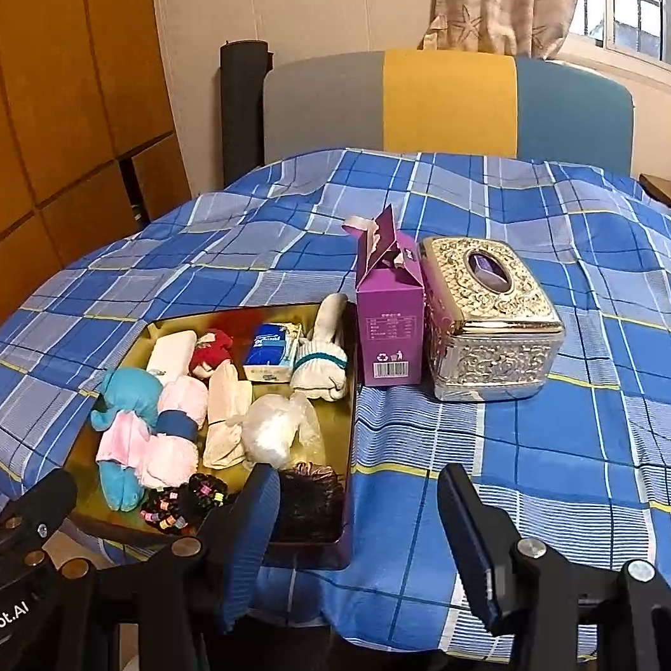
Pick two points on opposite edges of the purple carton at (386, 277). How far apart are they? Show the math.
Real span ≈ 17.3 cm
Edges: (379, 214), (398, 385)
Span in the image = √((398 - 379)² + (385 - 214)²) = 172 px
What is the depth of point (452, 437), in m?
0.350
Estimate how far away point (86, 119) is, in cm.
81.3
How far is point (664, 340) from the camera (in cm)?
44.4
